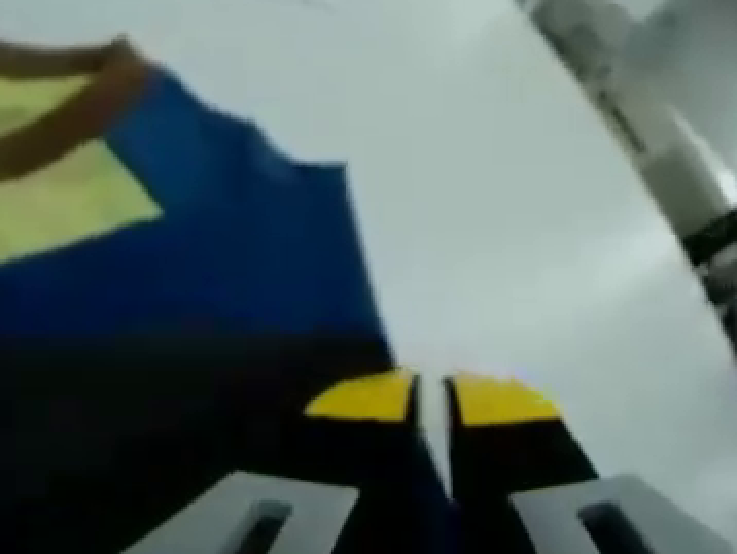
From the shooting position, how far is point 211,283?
0.431 feet

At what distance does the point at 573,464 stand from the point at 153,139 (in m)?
0.158

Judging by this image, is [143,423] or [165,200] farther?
[165,200]

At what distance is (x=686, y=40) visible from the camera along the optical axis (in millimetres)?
3071

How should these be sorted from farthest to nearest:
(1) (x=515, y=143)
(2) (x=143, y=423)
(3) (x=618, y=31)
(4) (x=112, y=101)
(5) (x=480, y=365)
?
(3) (x=618, y=31) > (1) (x=515, y=143) > (5) (x=480, y=365) > (4) (x=112, y=101) > (2) (x=143, y=423)

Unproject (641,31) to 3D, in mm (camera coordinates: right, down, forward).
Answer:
(2860, -2493, 3425)

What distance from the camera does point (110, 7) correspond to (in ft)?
0.503

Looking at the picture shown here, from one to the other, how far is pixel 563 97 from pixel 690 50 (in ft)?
14.468

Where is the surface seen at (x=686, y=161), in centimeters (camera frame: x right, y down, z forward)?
(137.9, -44.7, 149.6)

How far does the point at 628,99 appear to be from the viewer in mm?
3705

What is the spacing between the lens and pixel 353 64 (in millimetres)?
239

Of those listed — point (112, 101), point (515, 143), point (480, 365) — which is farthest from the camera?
point (515, 143)

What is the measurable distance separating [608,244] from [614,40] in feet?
11.569

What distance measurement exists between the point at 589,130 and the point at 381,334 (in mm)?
434

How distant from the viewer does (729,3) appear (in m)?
2.593

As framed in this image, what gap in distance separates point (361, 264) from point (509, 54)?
390 mm

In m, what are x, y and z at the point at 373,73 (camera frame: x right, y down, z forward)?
(0.001, -0.124, 0.248)

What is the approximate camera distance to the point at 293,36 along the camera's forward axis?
221mm

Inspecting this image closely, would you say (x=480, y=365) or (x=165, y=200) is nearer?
(x=165, y=200)

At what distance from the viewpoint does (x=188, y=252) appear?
0.131m

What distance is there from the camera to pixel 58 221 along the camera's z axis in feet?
0.357

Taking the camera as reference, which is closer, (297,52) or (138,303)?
(138,303)

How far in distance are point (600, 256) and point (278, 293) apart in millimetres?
255
